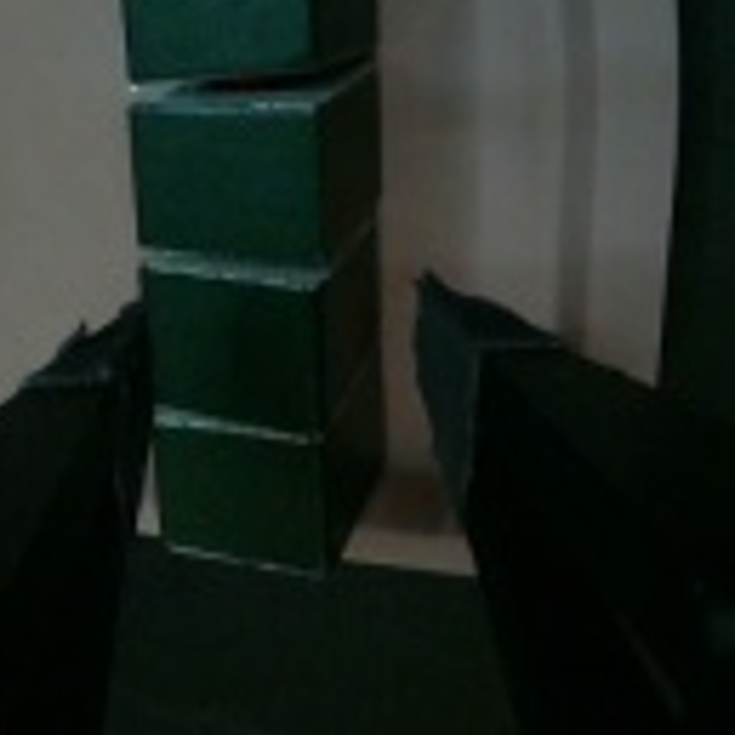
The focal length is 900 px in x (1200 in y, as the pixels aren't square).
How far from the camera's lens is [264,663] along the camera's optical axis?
24.2 cm

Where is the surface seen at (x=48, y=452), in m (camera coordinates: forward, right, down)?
(0.095, -0.035, 0.007)

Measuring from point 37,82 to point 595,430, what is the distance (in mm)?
176

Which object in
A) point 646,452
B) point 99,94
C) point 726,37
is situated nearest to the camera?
point 646,452

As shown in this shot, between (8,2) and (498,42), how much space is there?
0.420ft

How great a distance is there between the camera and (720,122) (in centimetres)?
17.1

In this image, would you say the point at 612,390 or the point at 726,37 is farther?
the point at 726,37

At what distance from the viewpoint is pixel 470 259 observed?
19.5 cm

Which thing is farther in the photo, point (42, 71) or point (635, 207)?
point (42, 71)

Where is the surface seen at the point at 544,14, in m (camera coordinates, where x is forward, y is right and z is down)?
(0.175, 0.034, -0.052)

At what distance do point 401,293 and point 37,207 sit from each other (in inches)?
4.09

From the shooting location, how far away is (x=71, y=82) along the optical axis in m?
0.219

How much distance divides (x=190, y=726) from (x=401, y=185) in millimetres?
136

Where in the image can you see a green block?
(247, 219)

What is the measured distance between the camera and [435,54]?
0.605 feet

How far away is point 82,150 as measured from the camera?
0.223m

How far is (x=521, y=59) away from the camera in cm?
17.9

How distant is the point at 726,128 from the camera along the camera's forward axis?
6.73 inches
